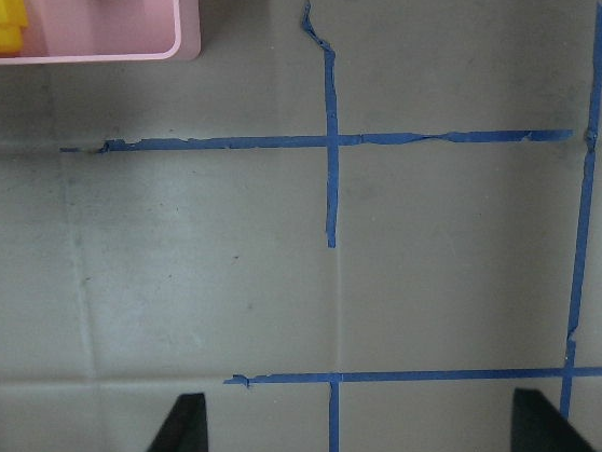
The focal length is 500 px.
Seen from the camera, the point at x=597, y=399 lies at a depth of 50.7 cm.
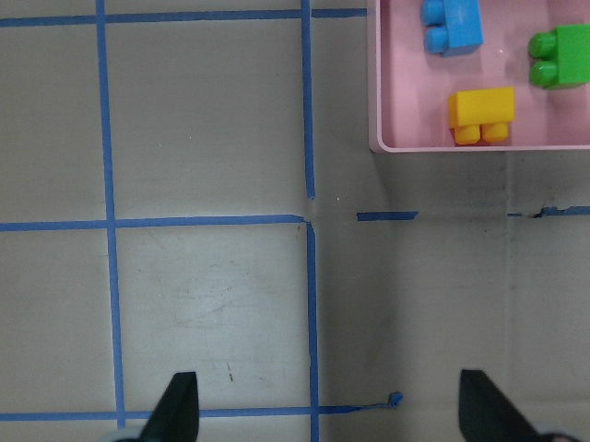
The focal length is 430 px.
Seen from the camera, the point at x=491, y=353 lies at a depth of 52.3 cm.
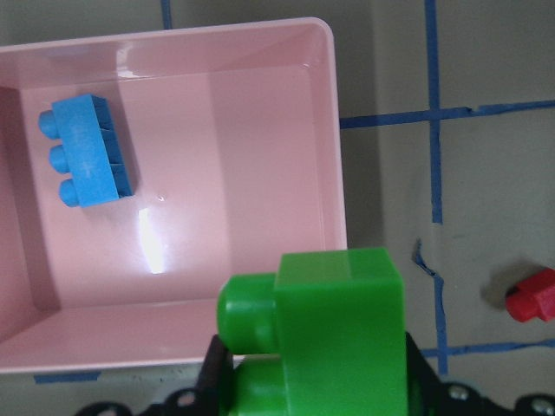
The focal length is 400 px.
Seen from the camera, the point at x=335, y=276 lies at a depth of 12.4 cm.
